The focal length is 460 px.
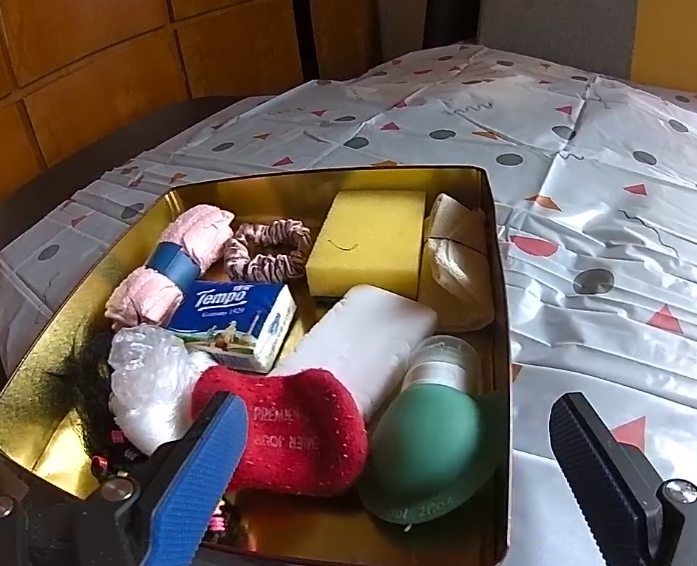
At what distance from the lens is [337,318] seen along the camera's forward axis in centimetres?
25.5

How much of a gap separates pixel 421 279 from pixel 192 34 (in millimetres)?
953

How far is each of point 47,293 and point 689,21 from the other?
1116mm

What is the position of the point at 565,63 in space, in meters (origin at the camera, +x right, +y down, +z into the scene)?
(0.461, -0.478, 0.823)

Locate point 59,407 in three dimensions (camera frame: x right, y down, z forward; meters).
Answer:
(-0.197, 0.083, 0.254)

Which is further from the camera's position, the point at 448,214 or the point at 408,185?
the point at 408,185

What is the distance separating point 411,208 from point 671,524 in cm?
28.0

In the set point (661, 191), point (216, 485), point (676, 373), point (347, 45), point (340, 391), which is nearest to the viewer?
point (216, 485)

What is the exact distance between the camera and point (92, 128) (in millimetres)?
811

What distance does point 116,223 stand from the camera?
46.6cm

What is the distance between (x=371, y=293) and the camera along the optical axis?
0.265 meters

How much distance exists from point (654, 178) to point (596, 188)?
81 mm

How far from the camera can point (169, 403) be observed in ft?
0.621

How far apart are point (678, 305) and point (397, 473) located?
0.744 ft

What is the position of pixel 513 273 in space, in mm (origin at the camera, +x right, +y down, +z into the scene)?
(112, -7, 298)

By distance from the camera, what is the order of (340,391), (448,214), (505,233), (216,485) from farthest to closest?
(505,233)
(448,214)
(340,391)
(216,485)

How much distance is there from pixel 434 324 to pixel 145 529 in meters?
0.200

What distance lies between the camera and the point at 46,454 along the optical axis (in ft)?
0.767

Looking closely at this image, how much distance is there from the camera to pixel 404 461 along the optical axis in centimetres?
16.7

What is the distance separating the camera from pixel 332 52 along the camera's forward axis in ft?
4.093

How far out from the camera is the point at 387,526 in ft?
0.597

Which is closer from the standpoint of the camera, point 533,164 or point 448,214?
point 448,214

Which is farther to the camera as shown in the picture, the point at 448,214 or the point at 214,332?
the point at 448,214
